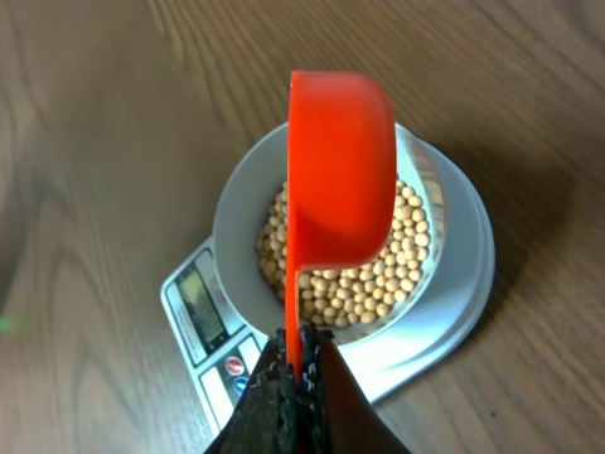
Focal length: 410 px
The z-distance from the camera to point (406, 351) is 20.8 centimetres.
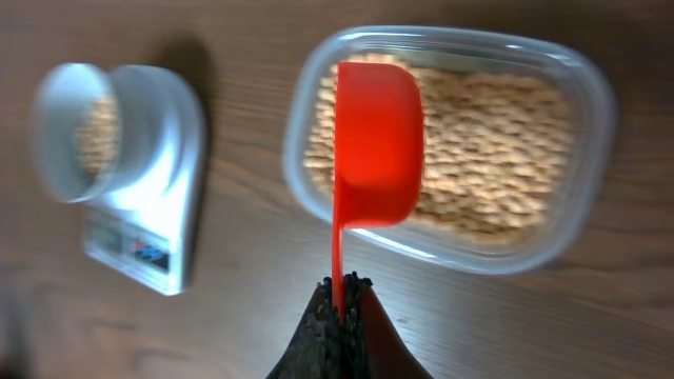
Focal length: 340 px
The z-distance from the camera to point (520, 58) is 16.7 centimetres.
